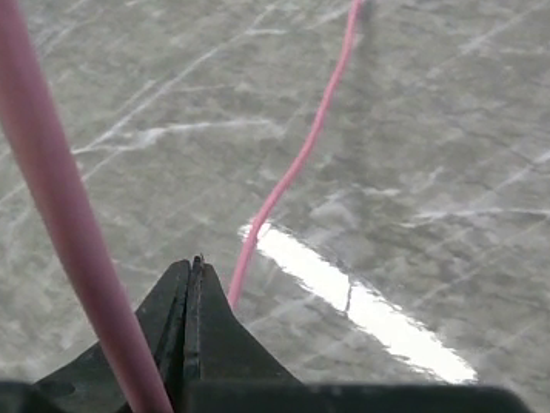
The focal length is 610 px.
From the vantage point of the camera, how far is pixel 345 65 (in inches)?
14.37

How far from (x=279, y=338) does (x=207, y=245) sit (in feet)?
0.229

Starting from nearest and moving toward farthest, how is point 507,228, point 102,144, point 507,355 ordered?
point 507,355 → point 507,228 → point 102,144

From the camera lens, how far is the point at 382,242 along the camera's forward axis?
0.309 metres

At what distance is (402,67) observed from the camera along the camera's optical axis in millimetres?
351

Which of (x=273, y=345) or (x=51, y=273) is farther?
(x=51, y=273)

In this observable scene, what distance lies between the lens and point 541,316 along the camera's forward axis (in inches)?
10.70

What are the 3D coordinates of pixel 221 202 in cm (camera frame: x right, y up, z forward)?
(-3.2, 0.2, 35.1)

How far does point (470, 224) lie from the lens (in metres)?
0.299

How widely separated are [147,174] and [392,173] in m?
0.151

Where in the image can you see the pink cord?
[0,68]

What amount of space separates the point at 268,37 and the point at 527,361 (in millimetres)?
243

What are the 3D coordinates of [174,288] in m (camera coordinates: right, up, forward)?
(-0.021, -0.017, 0.124)

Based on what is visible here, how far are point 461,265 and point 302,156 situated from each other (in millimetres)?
105

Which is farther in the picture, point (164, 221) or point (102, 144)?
point (102, 144)

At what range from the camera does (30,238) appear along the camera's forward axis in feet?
1.271

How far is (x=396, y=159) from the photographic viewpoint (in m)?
0.327

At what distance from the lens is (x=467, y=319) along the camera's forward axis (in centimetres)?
28.0
